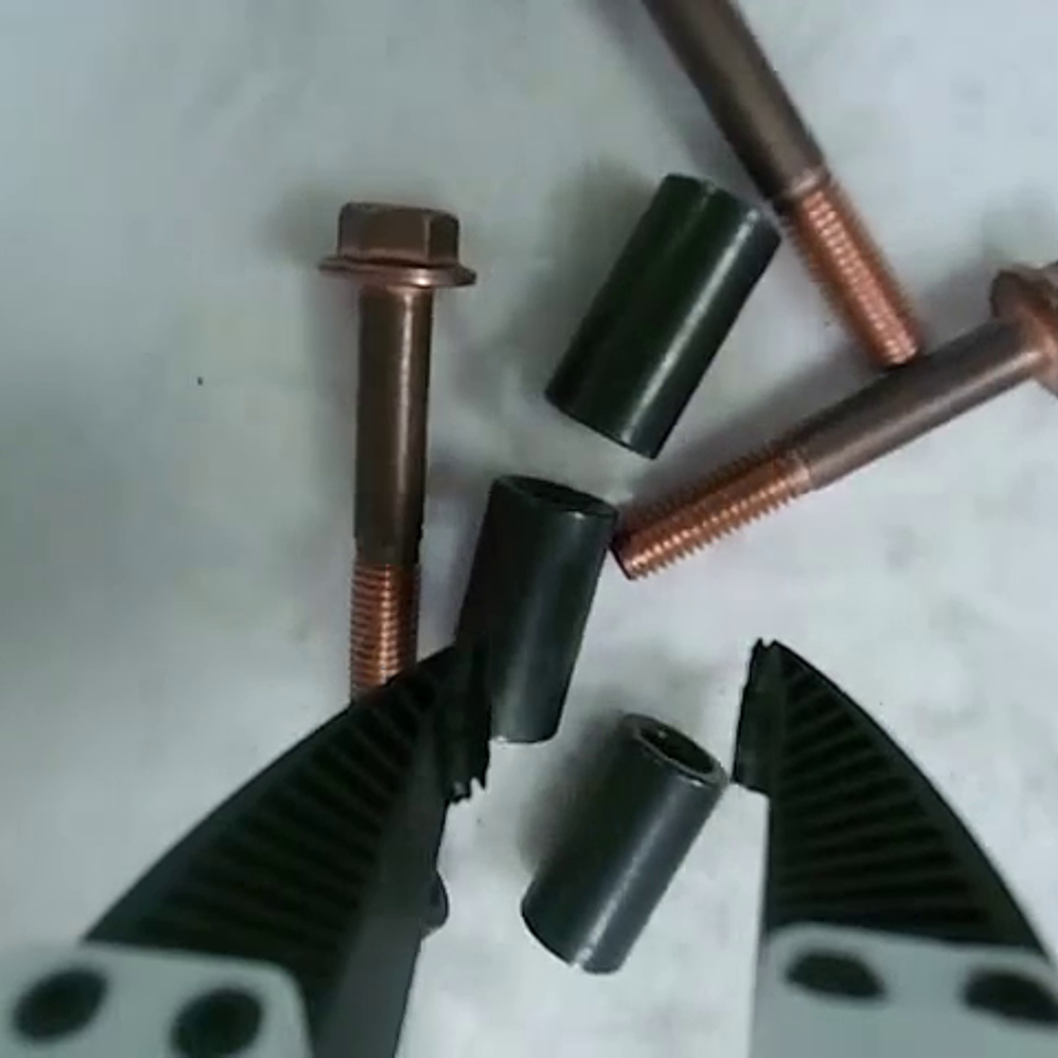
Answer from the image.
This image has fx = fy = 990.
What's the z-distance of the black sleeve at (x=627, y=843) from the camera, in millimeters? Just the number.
134

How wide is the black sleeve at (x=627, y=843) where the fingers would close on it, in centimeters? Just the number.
1.6

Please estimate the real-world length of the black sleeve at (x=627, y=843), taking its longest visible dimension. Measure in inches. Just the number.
1.4

